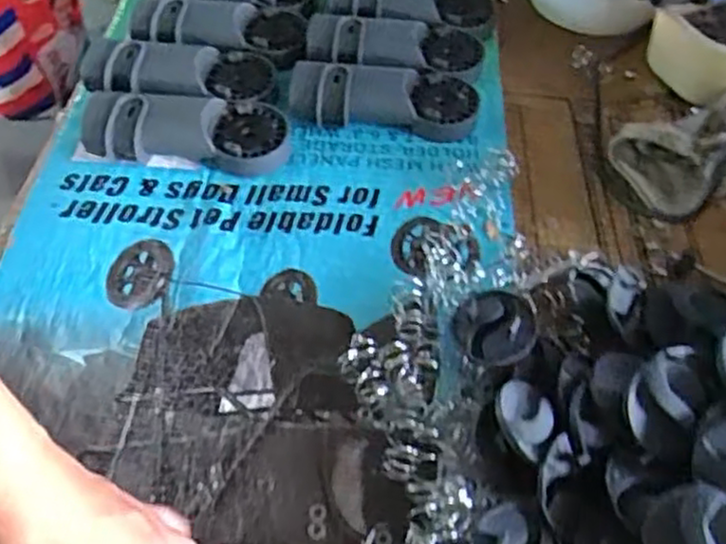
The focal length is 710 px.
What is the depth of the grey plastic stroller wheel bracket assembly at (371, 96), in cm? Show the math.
Edges: (289, 88), (478, 112)
True size: about 16.8 cm
Size in the image = sqrt((478 - 289)^2 + (112 - 88)^2) = 191 px
Depth = focal length * true size / size in the image = 710 * 16.8 / 191 = 62.5 cm
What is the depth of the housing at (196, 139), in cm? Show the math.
Edges: (81, 119), (289, 145)
True size: about 17.5 cm
Size in the image = sqrt((289 - 81)^2 + (145 - 119)^2) = 210 px
Depth = focal length * true size / size in the image = 710 * 17.5 / 210 = 59.2 cm
